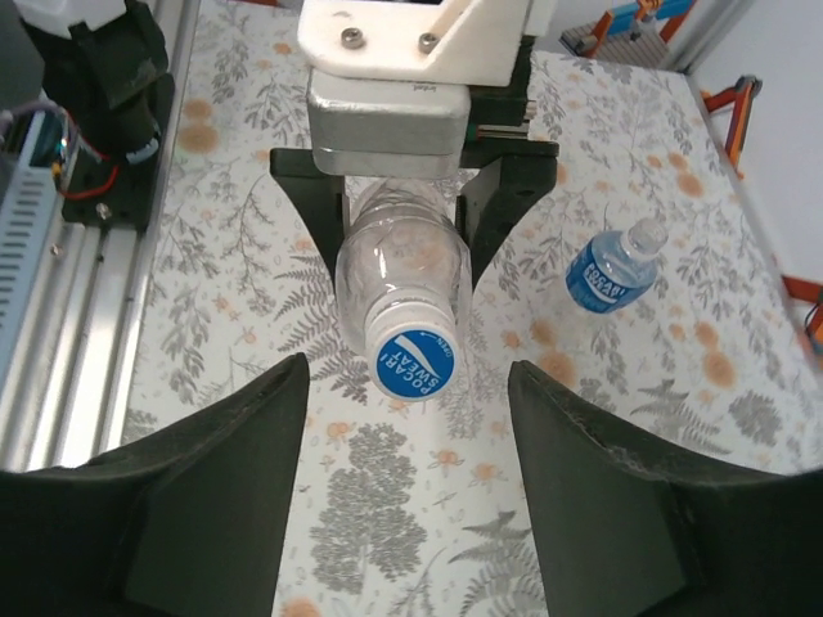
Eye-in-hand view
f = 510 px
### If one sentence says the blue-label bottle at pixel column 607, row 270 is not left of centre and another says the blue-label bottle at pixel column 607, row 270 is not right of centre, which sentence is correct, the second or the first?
the first

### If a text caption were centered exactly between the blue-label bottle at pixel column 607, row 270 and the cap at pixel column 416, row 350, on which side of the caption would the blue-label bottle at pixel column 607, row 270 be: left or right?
right

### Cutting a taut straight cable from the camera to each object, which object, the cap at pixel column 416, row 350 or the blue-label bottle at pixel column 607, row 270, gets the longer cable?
the blue-label bottle

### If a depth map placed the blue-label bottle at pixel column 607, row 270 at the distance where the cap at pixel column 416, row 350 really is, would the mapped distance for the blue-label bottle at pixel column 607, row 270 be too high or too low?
too low

